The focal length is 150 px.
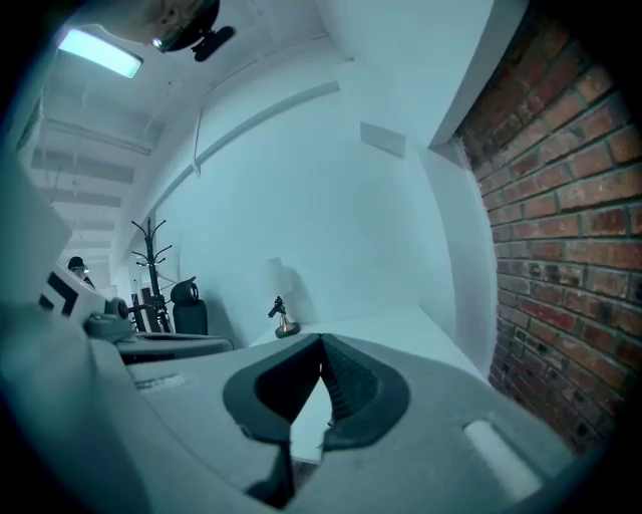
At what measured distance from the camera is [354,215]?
72.3 centimetres

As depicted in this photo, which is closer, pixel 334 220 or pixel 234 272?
pixel 334 220

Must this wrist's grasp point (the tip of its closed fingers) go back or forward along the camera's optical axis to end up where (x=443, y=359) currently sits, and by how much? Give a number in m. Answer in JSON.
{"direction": "forward", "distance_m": 0.183}

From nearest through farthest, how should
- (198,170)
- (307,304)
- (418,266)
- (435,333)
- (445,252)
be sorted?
(435,333)
(445,252)
(418,266)
(307,304)
(198,170)

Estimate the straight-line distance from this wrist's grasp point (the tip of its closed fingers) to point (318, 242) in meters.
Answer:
0.683

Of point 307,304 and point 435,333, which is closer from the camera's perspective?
point 435,333

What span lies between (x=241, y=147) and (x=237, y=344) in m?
1.499

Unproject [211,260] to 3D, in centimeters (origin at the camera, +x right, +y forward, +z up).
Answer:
(-82.8, 101.0, -2.4)

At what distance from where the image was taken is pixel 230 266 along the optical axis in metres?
0.952

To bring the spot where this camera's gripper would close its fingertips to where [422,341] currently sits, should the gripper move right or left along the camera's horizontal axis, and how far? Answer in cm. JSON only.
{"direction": "right", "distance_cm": 33.9}

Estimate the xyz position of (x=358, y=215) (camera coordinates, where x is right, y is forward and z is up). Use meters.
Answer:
(0.190, 0.717, 0.207)

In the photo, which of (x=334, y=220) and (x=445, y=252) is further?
(x=334, y=220)

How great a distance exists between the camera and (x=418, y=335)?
43.5 centimetres

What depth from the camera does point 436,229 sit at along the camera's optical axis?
0.531 metres

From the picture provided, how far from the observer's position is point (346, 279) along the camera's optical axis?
74.3cm

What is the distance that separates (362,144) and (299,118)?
1.584 feet

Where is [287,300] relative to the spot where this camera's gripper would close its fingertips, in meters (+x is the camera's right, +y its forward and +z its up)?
(-0.179, 0.729, -0.194)

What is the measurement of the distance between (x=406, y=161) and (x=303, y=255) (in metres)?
0.712

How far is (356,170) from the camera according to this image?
2.334 feet

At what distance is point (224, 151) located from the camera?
3.203 feet

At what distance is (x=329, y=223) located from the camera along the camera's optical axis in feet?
2.486

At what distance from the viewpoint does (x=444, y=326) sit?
1.816 ft

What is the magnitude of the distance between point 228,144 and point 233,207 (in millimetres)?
612

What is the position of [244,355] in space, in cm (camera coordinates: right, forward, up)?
(-4.0, 6.8, -5.3)

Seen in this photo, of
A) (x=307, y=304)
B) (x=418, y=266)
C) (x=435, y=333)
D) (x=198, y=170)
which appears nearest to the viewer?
(x=435, y=333)

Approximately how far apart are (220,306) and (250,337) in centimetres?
33.7

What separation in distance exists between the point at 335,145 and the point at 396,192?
0.431m
